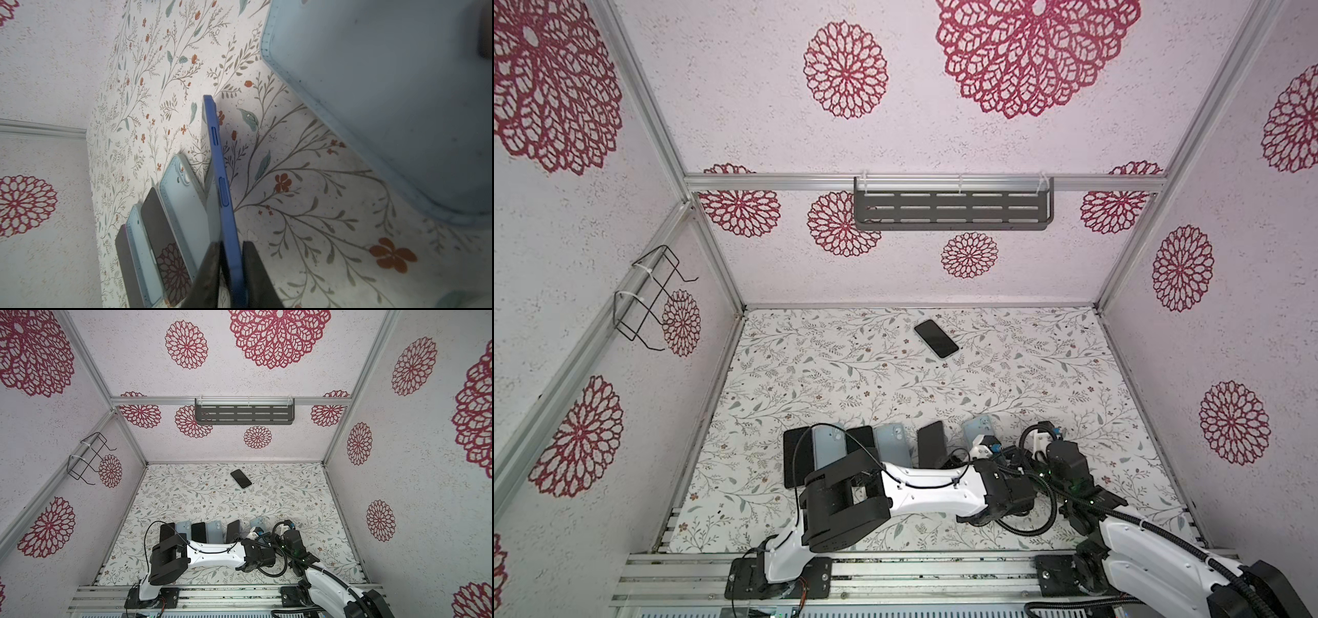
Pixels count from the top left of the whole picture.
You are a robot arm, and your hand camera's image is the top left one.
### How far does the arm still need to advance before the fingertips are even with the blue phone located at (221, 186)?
18 mm

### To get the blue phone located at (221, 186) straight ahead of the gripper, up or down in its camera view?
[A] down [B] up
B

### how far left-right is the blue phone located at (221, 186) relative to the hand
left: 4 mm

